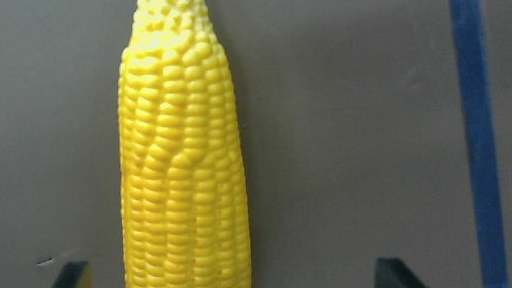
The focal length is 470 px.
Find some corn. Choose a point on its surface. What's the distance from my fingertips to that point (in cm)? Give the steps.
Where the fingertips would meet: pixel (228, 270), depth ≈ 16.0 cm
Corn: pixel (184, 199), depth ≈ 15.3 cm
Forward = object depth − fingertip depth = 15.3 − 16.0 = -0.7 cm
Right of the fingertips ≈ -1.5 cm
Down from the fingertips ≈ -2.6 cm
Distance = √(forward² + right² + down²) = √((-0.7)² + (-1.5)² + (-2.6)²) = 3.1 cm
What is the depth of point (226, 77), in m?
0.159
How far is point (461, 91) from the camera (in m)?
0.172
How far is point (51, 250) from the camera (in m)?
0.221
